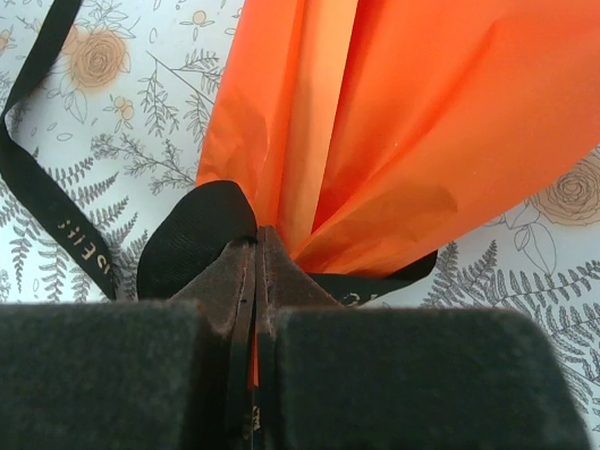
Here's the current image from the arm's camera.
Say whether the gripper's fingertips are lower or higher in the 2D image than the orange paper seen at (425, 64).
In the 2D image, the gripper's fingertips appear lower than the orange paper seen at (425, 64).
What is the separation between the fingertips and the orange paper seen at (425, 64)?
The fingertips are 4.4in from the orange paper seen at (425, 64).
